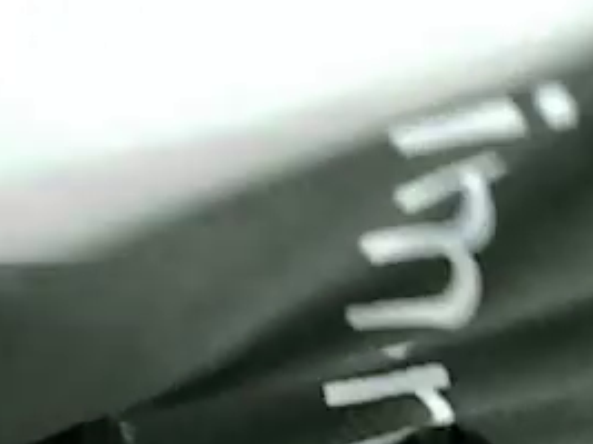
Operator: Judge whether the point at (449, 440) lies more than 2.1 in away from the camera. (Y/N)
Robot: Y.
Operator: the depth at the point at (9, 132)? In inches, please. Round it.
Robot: About 4 in from the camera.
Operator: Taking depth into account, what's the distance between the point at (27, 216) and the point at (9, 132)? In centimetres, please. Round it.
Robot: roughly 1 cm
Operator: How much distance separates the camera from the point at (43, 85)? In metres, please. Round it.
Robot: Close to 0.09 m.
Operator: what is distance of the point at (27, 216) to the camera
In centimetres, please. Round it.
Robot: About 10 cm from the camera.
